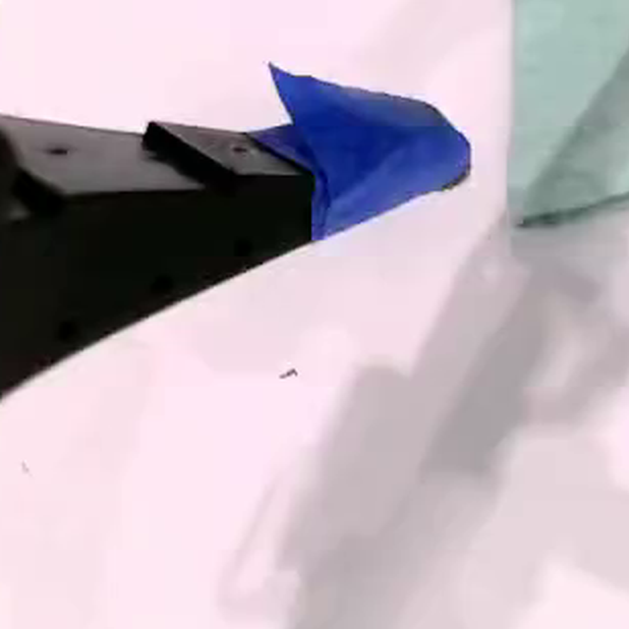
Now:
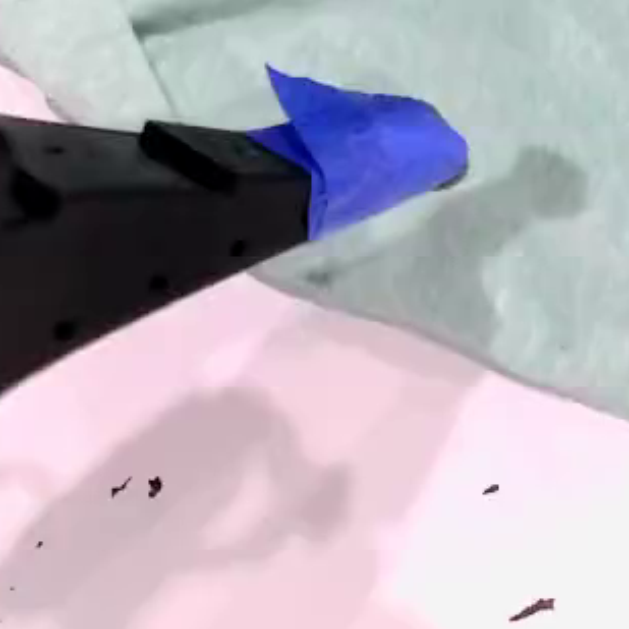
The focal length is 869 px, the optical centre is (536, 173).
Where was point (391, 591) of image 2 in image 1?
out of view
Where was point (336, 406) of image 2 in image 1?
out of view
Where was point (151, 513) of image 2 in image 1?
out of view
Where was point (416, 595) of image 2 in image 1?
out of view
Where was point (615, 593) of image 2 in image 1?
out of view
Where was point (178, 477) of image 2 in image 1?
out of view
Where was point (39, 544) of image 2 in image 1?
out of view
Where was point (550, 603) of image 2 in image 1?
out of view
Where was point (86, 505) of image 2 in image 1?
out of view
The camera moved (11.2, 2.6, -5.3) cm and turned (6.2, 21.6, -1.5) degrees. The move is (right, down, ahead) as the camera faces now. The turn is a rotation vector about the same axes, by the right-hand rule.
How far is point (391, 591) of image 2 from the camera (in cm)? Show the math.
Match in image 1: out of view, so can't triangulate
Depth ≈ 14.0 cm
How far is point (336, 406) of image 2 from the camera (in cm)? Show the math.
Match in image 1: out of view, so can't triangulate
Depth ≈ 15.2 cm
